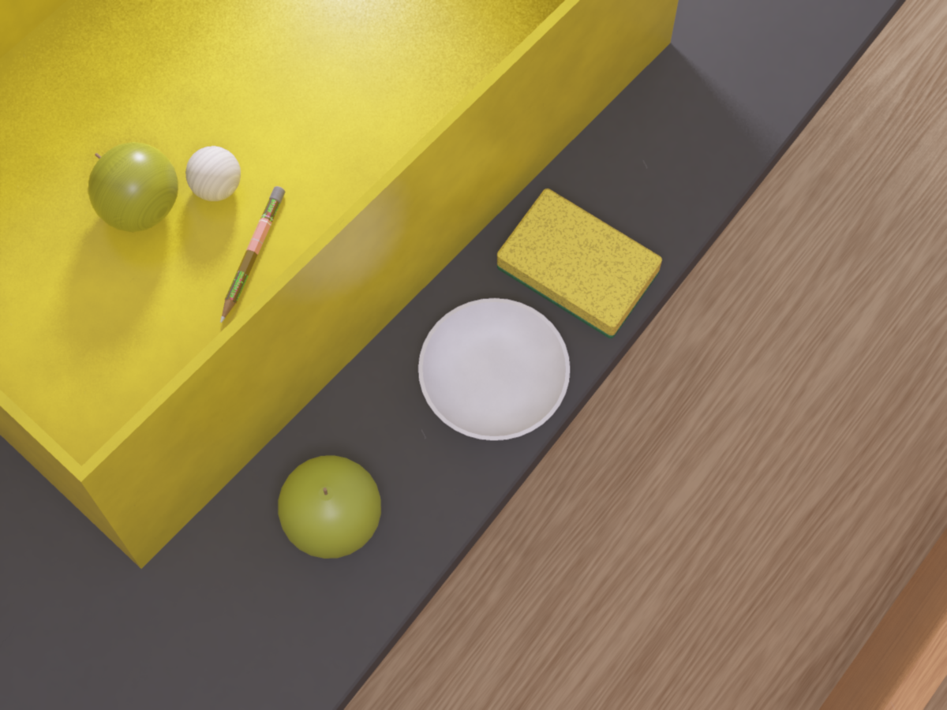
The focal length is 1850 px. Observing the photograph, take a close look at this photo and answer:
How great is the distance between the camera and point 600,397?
2211 mm

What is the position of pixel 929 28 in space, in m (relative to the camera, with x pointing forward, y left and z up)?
(2.389, -0.589, 0.422)

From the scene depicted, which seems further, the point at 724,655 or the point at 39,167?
the point at 724,655

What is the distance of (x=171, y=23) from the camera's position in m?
1.520

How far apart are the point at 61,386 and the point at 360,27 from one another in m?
0.384

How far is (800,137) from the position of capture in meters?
2.334

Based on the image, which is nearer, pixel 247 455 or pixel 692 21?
pixel 247 455

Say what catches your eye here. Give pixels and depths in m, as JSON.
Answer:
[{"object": "pencil", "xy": [252, 250], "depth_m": 1.438}, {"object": "sponge", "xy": [578, 263], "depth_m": 1.417}]

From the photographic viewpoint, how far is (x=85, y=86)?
1.500 meters

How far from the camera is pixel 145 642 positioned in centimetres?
134.1

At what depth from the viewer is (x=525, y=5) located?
152.6 cm

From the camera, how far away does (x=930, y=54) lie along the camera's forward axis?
7.793ft

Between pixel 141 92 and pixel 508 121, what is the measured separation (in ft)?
1.119

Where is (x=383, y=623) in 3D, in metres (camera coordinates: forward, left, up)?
(1.345, 0.065, -0.195)

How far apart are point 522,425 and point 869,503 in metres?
0.897

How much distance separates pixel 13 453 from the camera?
4.568ft

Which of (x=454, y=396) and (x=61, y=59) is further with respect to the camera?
(x=61, y=59)

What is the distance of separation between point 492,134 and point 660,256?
19.9cm
